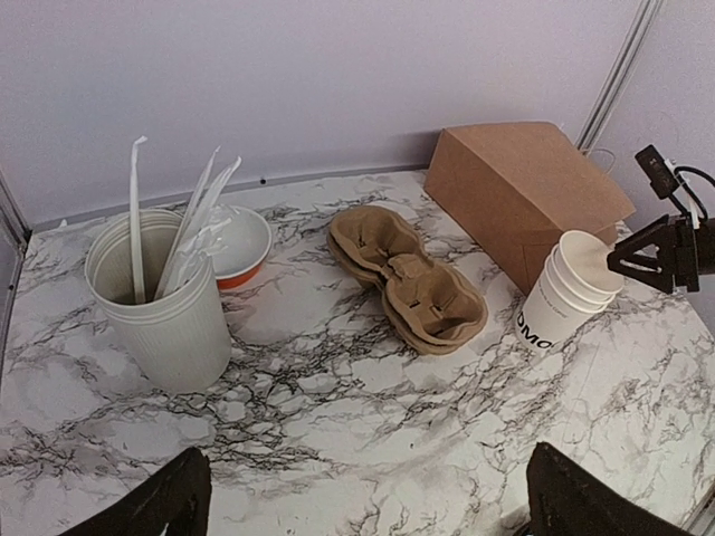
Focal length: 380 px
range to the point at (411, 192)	61.2 centimeters
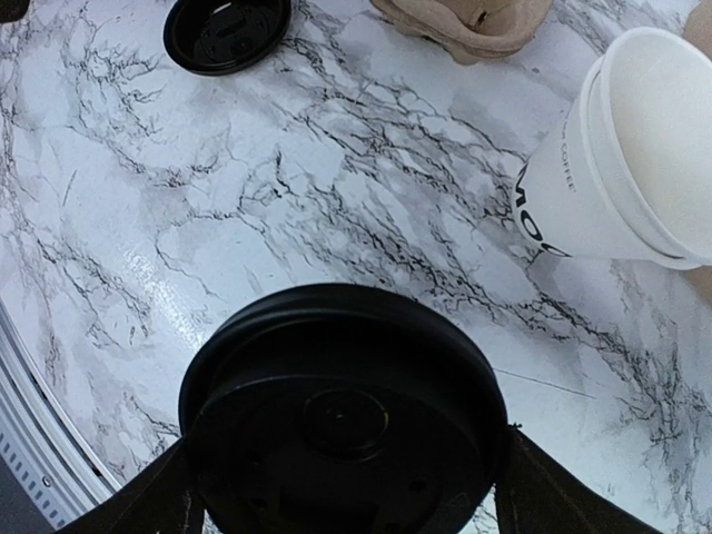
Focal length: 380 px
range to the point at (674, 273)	20.6 centimeters
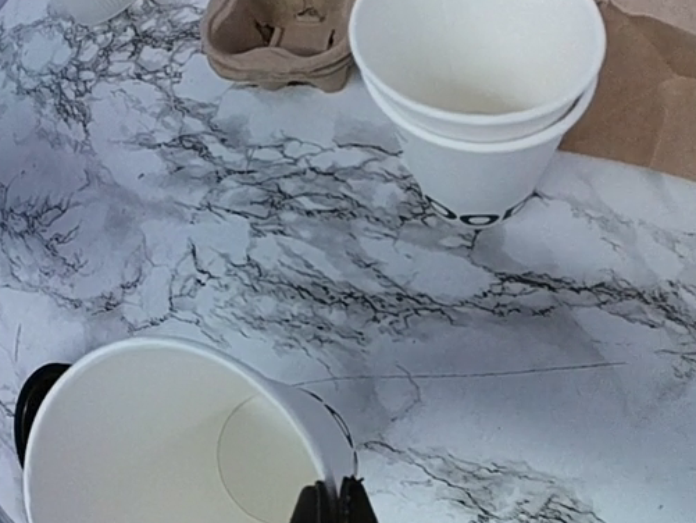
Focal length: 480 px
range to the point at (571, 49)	15.2 centimeters
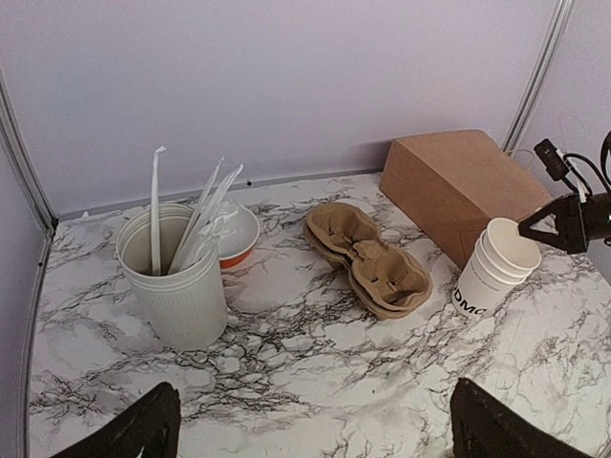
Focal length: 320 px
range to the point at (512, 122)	78.0 centimeters
